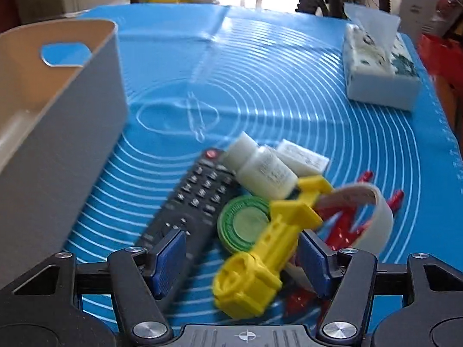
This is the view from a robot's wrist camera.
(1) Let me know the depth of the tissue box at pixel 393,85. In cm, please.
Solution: 35.5 cm
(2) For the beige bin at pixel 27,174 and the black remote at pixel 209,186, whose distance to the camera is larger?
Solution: the black remote
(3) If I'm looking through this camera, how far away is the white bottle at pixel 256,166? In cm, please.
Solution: 25.5 cm
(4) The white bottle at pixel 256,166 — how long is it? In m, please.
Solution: 0.060 m
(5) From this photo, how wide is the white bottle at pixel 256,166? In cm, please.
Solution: 3.8 cm
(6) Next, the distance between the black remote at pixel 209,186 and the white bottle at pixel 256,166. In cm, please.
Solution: 4.8 cm
